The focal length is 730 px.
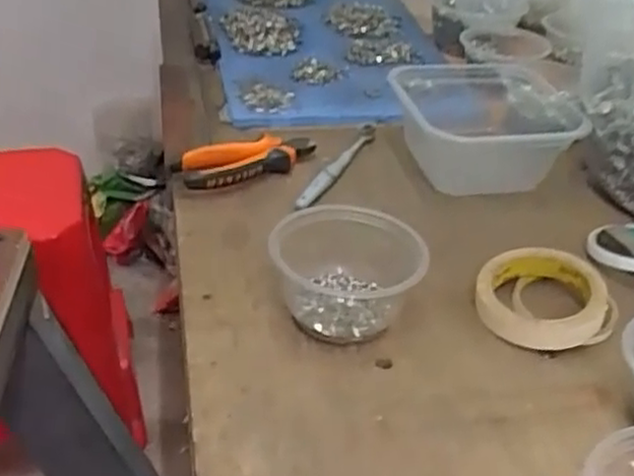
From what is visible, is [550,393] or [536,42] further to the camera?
[536,42]

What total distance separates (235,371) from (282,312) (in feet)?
0.21

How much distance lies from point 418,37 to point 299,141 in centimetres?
36.3

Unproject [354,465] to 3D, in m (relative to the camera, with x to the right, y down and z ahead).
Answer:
(0.023, 0.141, 0.452)

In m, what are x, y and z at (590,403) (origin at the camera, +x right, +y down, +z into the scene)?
(0.191, 0.115, 0.503)

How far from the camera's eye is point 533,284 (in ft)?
2.00

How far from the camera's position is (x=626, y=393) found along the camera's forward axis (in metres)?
0.49

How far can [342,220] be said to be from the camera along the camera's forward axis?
57.7 cm

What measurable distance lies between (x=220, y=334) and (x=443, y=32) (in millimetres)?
633

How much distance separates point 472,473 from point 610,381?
5.40 inches

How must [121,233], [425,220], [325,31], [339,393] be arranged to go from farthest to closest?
[121,233]
[325,31]
[425,220]
[339,393]

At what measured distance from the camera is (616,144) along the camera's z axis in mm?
689

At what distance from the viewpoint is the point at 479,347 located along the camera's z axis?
550mm

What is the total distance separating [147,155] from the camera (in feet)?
5.66

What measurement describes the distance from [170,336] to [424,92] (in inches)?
36.87

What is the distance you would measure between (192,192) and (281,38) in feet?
1.27

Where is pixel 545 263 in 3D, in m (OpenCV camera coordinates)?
(0.188, 0.021, 0.596)

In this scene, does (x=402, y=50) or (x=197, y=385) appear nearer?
(x=197, y=385)

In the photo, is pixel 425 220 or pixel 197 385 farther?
pixel 425 220

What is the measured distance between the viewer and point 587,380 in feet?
1.71

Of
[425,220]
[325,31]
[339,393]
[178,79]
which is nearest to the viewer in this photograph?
[339,393]

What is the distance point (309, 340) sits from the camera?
53.6 cm

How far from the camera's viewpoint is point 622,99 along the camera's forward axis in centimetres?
70.9
